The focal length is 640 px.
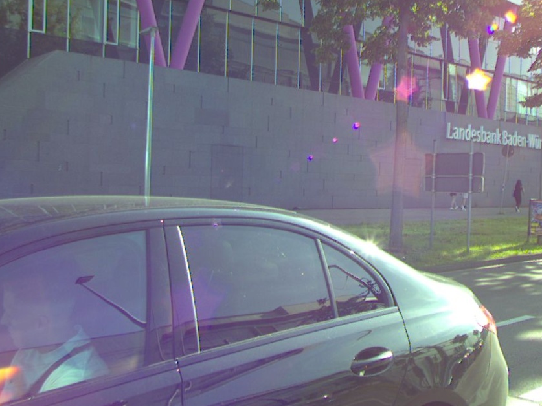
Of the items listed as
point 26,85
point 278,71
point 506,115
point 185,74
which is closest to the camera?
point 26,85

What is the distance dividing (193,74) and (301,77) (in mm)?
7483

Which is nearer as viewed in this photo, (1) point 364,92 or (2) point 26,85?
(2) point 26,85

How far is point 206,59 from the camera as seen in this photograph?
25.8 metres

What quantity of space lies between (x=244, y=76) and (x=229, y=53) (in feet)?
3.81

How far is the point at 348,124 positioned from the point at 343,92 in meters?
2.86

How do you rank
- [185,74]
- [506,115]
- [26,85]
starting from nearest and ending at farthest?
[26,85], [185,74], [506,115]

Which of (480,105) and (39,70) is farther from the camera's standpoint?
(480,105)

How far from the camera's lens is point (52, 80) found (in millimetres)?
19579

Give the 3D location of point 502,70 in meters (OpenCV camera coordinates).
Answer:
(13.43, -7.42, 37.49)

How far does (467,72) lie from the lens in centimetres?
3715

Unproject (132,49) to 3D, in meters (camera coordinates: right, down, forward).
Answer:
(-5.16, -5.50, 23.62)

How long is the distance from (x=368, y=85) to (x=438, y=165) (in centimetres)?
1581

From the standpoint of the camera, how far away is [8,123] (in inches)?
738

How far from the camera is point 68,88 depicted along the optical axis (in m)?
20.0

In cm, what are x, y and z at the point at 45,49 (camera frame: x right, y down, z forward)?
(-770, -506, 2164)

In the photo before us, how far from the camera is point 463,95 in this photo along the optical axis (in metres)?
37.1

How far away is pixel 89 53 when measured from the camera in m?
20.3

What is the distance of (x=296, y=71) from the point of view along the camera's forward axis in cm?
2905

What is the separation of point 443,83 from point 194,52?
16.3 m

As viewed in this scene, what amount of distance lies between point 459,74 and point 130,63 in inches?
868

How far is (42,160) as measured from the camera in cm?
1949

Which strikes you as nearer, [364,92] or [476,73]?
[364,92]
